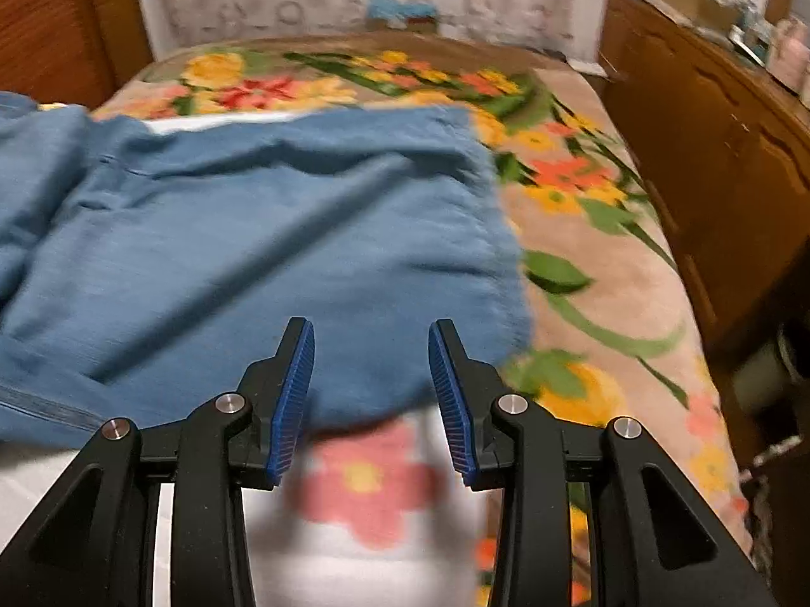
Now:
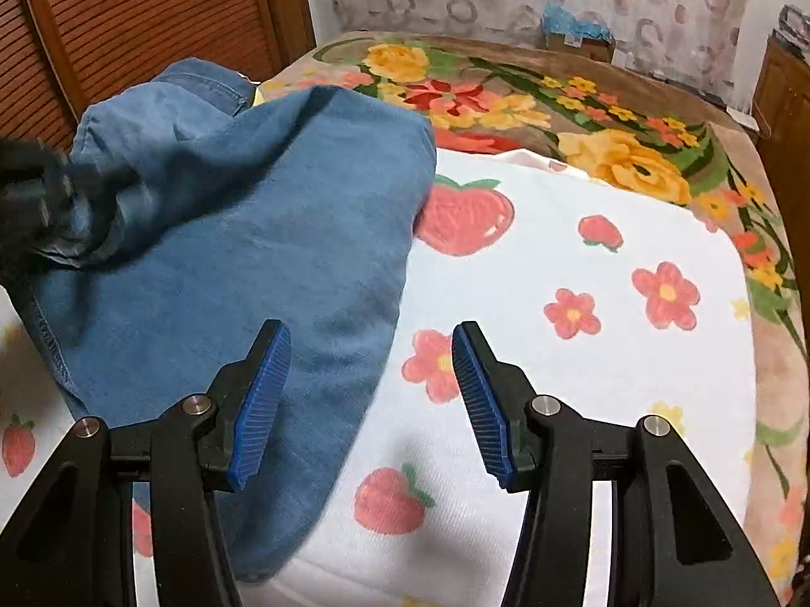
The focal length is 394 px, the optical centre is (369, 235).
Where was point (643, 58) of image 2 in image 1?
[474, 27]
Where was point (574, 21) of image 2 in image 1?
[399, 4]
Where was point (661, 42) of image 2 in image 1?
[490, 9]
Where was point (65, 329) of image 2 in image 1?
moved
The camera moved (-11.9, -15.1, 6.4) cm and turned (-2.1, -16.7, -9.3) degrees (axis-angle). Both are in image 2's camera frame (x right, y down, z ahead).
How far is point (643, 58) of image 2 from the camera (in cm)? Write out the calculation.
In image 1: (474, 27)
Lens distortion: too large to triangulate
Depth: about 132.3 cm
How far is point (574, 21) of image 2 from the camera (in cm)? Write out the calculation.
In image 1: (399, 4)
Lens distortion: too large to triangulate
Depth: about 137.5 cm
